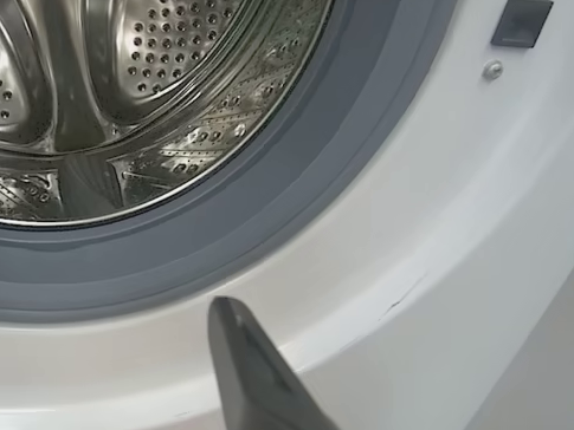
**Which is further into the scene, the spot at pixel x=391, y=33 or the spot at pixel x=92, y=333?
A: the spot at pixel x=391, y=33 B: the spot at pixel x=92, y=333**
B

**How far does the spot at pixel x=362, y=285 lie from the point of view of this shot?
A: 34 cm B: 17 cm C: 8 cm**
A

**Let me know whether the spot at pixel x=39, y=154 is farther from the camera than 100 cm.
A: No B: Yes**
A

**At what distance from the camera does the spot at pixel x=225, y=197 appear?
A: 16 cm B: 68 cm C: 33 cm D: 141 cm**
C

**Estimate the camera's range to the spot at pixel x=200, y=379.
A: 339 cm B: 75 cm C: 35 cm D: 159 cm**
C

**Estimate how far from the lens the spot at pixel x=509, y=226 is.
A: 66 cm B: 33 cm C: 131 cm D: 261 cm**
B

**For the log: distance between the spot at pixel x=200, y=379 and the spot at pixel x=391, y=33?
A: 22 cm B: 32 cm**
A

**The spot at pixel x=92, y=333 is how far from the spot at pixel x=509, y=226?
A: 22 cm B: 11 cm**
A

